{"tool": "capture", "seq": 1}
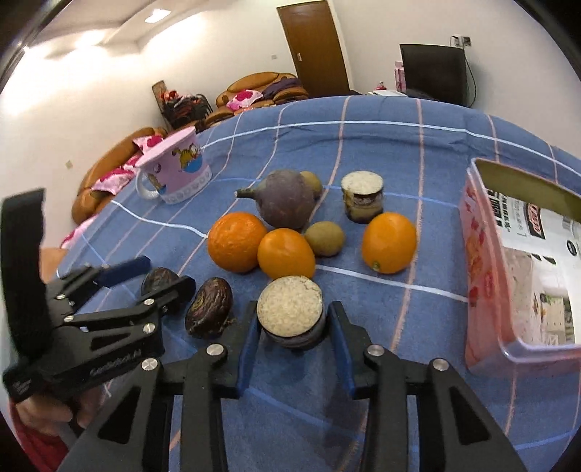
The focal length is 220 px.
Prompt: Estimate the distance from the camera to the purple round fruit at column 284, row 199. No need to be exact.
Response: 16 cm

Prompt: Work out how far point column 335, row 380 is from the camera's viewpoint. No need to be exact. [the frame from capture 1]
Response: 10 cm

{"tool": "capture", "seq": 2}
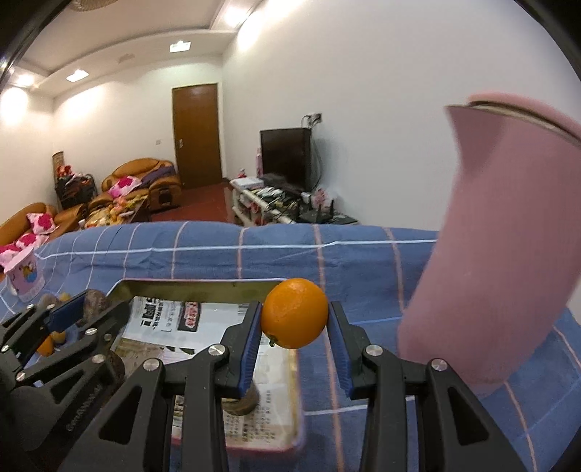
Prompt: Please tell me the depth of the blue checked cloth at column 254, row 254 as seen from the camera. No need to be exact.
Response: 25 cm

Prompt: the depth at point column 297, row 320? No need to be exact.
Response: 10 cm

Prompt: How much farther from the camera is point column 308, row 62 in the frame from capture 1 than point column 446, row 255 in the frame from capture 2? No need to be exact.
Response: 277 cm

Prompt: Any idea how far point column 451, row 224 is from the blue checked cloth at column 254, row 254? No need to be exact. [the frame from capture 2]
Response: 20 cm

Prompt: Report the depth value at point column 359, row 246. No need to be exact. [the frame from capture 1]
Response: 16 cm

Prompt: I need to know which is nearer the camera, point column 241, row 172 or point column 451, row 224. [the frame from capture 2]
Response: point column 451, row 224

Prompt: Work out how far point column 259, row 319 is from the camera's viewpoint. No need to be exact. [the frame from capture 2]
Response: 10 cm

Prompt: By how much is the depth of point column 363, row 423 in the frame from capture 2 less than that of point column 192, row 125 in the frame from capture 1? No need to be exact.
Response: 266 cm

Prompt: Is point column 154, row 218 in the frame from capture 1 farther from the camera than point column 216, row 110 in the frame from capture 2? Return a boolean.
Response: false

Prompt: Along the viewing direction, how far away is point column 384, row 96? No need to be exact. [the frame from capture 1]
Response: 21 cm

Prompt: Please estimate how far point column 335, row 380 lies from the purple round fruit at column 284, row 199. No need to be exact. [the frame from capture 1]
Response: 12 cm

